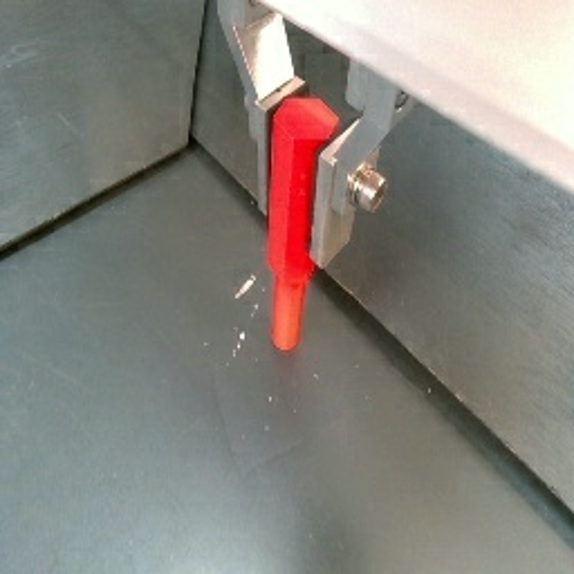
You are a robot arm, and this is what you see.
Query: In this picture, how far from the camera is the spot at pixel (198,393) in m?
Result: 0.179 m
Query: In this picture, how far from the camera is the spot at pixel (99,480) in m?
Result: 0.156 m
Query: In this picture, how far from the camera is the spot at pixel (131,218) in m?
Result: 0.247 m
